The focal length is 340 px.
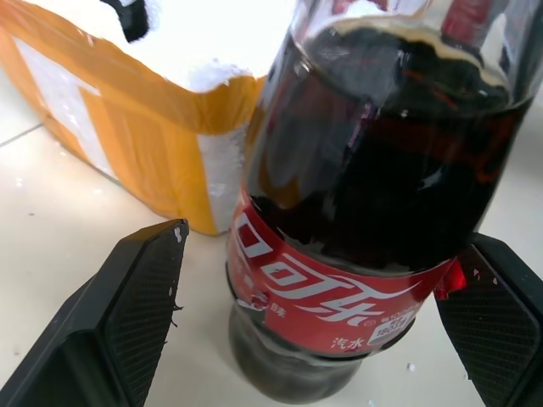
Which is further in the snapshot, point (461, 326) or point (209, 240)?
point (209, 240)

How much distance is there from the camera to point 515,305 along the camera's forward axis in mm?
63

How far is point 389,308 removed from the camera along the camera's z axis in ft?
0.240

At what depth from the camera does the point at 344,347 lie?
0.259 ft

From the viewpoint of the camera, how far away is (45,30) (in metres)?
0.121

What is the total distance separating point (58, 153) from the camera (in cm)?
20.4

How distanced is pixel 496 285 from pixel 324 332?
0.123 feet

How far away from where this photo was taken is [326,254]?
63mm

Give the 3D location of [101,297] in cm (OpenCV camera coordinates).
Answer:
(-3.1, 1.7, 6.1)

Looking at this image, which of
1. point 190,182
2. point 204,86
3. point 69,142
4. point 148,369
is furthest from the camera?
point 69,142

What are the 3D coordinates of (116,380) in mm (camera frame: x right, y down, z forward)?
(-28, 32, 60)

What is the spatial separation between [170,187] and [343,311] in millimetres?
101

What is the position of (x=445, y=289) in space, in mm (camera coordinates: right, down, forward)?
(45, 22, 86)

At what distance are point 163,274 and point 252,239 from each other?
0.085ft

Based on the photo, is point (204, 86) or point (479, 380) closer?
point (479, 380)

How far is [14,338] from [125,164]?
0.086 metres

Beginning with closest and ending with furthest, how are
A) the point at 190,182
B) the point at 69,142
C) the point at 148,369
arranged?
the point at 148,369
the point at 190,182
the point at 69,142

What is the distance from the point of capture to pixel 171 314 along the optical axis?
0.280 feet

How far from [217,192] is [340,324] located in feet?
0.278

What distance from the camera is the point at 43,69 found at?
0.142 meters

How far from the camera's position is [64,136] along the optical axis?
0.597ft

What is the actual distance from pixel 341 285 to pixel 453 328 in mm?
38

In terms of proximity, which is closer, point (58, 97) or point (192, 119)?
point (192, 119)
